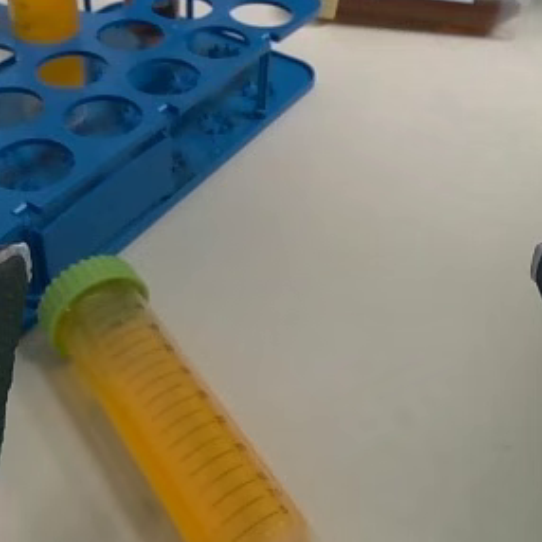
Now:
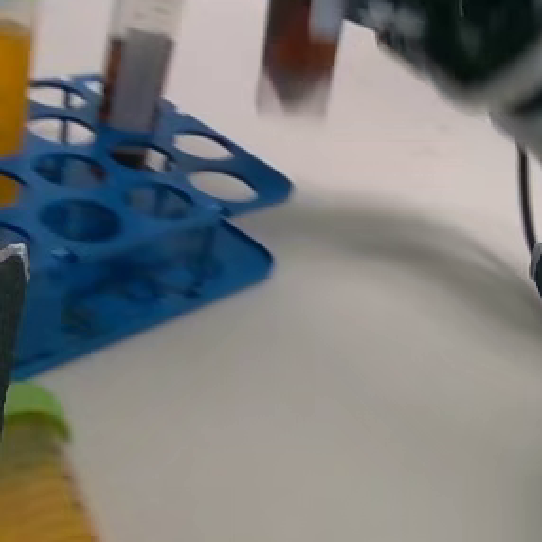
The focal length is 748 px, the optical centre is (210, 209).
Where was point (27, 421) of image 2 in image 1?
[109, 287]
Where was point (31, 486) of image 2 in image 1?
[130, 340]
